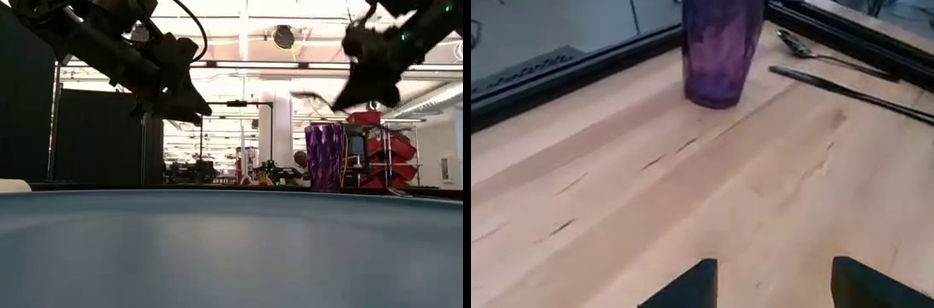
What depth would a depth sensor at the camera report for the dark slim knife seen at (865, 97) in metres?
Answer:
about 0.467 m
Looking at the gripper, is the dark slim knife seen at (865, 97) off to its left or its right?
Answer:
right
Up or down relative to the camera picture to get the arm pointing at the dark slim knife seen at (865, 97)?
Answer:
up
